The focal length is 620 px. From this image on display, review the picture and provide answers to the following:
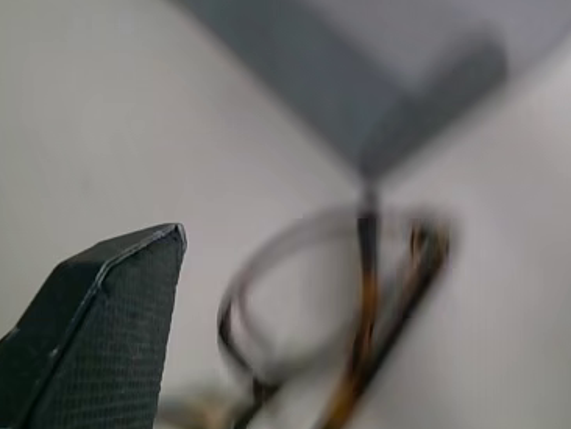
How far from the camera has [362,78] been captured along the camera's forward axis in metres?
0.162

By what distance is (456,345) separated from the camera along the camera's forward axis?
0.457ft

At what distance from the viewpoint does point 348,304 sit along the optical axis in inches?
5.95

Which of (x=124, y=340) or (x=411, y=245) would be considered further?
(x=411, y=245)

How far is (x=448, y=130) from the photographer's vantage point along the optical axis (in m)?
0.177

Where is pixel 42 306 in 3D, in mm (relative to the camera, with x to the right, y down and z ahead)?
(-26, 10, 71)

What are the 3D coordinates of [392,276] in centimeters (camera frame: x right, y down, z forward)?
(2.7, 1.6, 15.3)

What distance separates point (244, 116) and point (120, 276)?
0.401 feet

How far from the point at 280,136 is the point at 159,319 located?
105 mm

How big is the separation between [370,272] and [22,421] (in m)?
0.107

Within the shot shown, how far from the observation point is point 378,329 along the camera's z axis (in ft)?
0.479

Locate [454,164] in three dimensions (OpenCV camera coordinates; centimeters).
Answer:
(4.8, -1.4, 17.0)

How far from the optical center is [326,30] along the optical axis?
0.174m

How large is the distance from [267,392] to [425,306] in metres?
0.042

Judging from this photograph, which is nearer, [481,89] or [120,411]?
[120,411]

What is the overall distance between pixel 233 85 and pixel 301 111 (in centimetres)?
3.6

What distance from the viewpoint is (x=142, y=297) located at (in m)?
0.085

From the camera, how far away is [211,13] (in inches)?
7.65

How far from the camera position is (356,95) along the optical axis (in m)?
0.161

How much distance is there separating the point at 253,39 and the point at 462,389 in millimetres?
113
